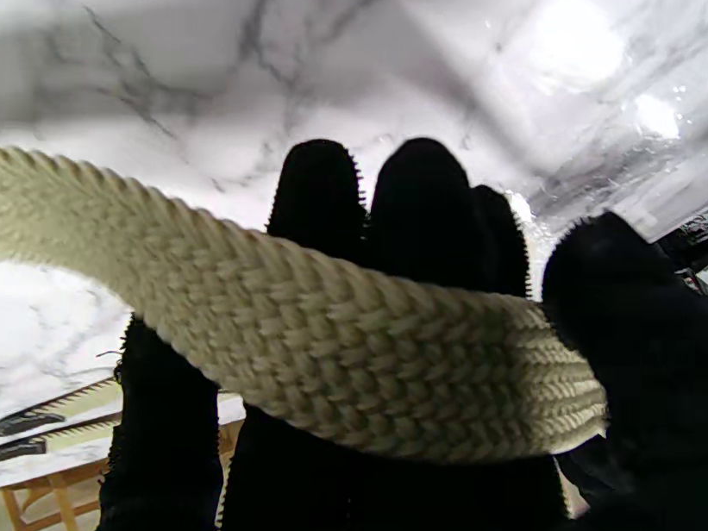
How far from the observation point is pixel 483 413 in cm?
8.2

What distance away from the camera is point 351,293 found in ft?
0.264

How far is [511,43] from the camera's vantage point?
0.582 feet

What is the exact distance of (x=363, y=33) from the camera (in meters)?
0.146

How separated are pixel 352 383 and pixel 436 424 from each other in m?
0.016

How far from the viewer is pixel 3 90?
0.390 ft

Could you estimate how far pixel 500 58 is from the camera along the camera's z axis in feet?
0.602

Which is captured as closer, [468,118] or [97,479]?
[468,118]

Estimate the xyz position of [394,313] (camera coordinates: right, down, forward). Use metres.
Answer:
(0.007, 0.008, 0.080)

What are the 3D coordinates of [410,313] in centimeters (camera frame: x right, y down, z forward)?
(1.0, 0.8, 8.0)

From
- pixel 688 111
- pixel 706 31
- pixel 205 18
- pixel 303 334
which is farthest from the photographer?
pixel 688 111

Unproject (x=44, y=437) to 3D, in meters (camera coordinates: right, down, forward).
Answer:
(-0.216, 0.120, 0.339)

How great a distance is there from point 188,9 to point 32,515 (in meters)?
0.641

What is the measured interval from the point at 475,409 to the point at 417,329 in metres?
0.018

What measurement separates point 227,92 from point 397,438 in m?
0.115

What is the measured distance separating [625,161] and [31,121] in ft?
1.201

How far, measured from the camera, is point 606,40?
20.0cm

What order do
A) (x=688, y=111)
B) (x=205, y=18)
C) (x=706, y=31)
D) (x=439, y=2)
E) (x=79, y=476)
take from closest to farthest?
(x=205, y=18) → (x=439, y=2) → (x=706, y=31) → (x=688, y=111) → (x=79, y=476)

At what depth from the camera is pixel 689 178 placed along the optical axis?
477mm

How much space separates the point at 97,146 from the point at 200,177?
0.120 feet

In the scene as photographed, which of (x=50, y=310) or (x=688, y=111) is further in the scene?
(x=688, y=111)

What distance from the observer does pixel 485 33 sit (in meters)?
0.167

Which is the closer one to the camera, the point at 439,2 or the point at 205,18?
the point at 205,18
